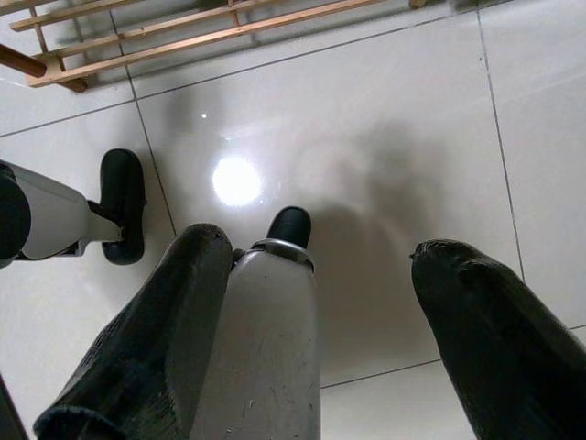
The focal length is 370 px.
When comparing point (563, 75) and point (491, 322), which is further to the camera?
point (563, 75)

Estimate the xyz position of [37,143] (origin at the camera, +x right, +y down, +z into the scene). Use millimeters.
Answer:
(-434, -123, 627)

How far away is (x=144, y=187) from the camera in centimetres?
63.1

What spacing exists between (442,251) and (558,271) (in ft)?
2.29

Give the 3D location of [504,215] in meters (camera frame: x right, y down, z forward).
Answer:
(0.357, 0.000, 0.624)

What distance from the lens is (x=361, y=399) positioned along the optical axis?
2.189ft

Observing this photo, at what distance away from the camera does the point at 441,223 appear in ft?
2.05

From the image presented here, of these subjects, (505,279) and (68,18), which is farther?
(68,18)

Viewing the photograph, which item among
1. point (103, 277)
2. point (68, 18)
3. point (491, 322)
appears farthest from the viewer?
point (103, 277)

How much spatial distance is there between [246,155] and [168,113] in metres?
0.15

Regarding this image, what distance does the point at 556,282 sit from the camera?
63.8 cm

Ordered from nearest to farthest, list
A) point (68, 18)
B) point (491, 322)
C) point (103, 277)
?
1. point (491, 322)
2. point (68, 18)
3. point (103, 277)

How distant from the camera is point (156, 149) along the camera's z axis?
628 millimetres

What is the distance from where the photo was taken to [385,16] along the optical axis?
58.1 cm

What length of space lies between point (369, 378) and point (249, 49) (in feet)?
1.95

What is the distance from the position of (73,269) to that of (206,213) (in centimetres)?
25.5

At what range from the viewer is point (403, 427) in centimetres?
67.0

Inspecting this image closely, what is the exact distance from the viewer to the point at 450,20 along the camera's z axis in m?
0.58

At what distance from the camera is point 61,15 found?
523mm

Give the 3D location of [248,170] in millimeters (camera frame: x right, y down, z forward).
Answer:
(-75, -77, 625)

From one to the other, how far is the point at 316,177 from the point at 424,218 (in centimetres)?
19.5

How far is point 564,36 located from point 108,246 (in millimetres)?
797

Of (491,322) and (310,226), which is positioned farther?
(310,226)
